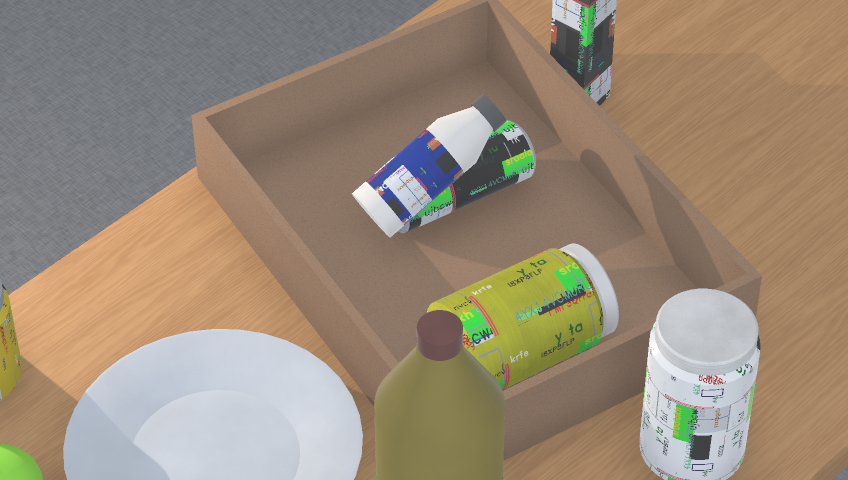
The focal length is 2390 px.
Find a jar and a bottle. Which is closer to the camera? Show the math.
Jar: at (699, 386), depth ≈ 175.1 cm
Bottle: at (428, 165), depth ≈ 194.3 cm
Comparison: 175.1 < 194.3
Closer to the camera: jar
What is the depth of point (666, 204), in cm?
197.3
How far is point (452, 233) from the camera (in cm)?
202.7
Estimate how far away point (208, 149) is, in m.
2.019
